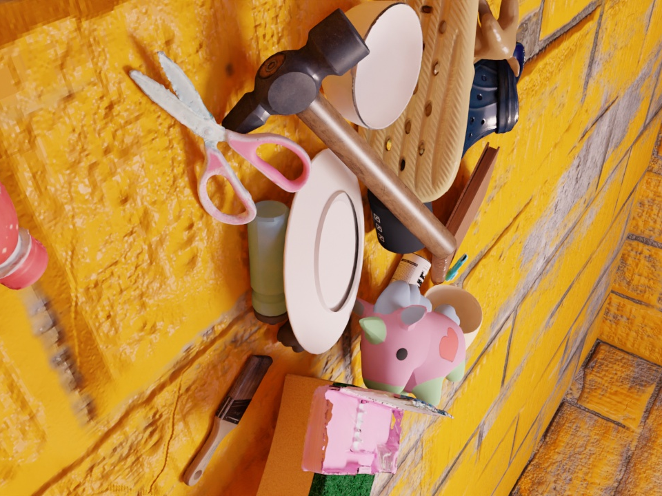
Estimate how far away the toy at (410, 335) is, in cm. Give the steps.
Edges: (400, 281), (400, 393)
Actual size across the line of sight ≈ 14.4 cm
Size in the image = 393 - 281 = 112 px
Focal length ≈ 630 px
Distance from the camera = focal length × actual size / size in the image = 630 × 14.4 / 112 = 81.0 cm
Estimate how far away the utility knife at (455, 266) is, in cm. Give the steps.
Edges: (466, 254), (445, 282)
Actual size across the line of sight ≈ 5.6 cm
Size in the image = √((466 - 445)² + (282 - 254)²) = 35 px
Distance from the camera = focal length × actual size / size in the image = 630 × 5.6 / 35 = 100.8 cm
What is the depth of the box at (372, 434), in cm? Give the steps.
Edges: (312, 395), (450, 417)
Actual size across the line of sight ≈ 14.9 cm
Size in the image = √((450 - 312)² + (417 - 395)²) = 140 px
Distance from the camera = focal length × actual size / size in the image = 630 × 14.9 / 140 = 67.0 cm
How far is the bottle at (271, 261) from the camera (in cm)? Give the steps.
Edges: (269, 200), (266, 323)
Actual size across the line of sight ≈ 11.6 cm
Size in the image = √((269 - 266)² + (323 - 200)²) = 123 px
Distance from the camera = focal length × actual size / size in the image = 630 × 11.6 / 123 = 59.4 cm
